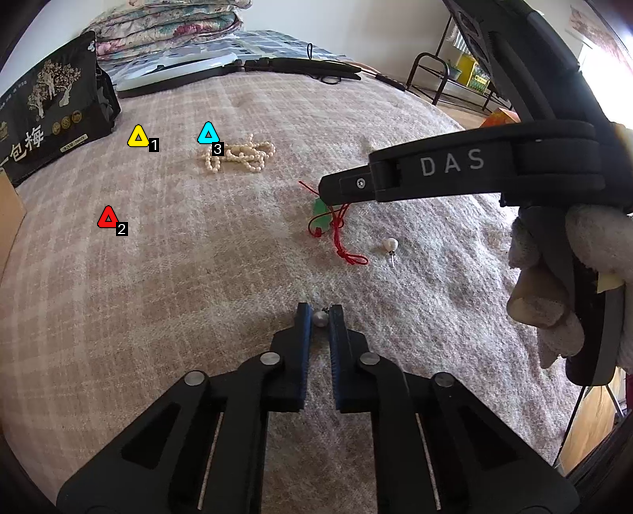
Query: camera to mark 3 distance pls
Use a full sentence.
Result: Seen from the camera, mark 3 lies at a depth of 20.1 cm.
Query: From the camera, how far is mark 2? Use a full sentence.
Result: Mark 2 lies at roughly 13.0 cm from the camera.
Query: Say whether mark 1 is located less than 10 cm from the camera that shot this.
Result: No
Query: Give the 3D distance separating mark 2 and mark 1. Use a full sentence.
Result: The real-world distance between mark 2 and mark 1 is approximately 12.3 cm.
